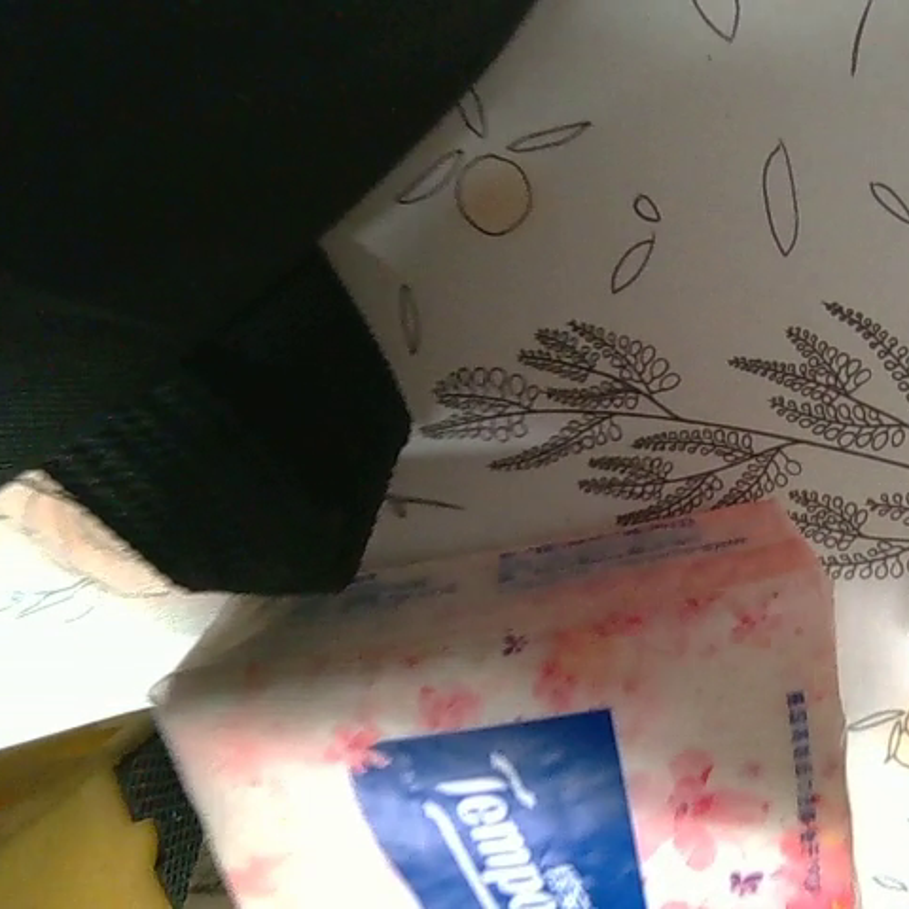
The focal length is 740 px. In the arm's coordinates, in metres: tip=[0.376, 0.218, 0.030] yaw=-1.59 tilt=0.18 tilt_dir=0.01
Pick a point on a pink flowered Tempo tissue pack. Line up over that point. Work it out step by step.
Pink flowered Tempo tissue pack: at (673, 646)
Spot straight below the gripper: (573, 735)
Offset right in the picture ≈ 0.011 m
Offset up in the picture ≈ 0.018 m
Picture right, in the arm's axes = (cos(yaw), sin(yaw)) = (cos(-1.59), sin(-1.59)) = (-0.019, -1.000)
Picture up, in the arm's axes = (-sin(yaw), cos(yaw)) = (1.000, -0.019)
Move = offset right × picture right + offset up × picture up = 0.011 × (-0.019, -1.000) + 0.018 × (1.000, -0.019) = (0.018, -0.011) m
Goal = tip + move = (0.376, 0.218) + (0.018, -0.011) = (0.394, 0.207) m
Distance to move = √(0.018² + (-0.011)²) = 0.021 m
Lined up before the move (within 0.02 m)? 0.021 ≥ 0.02, so no
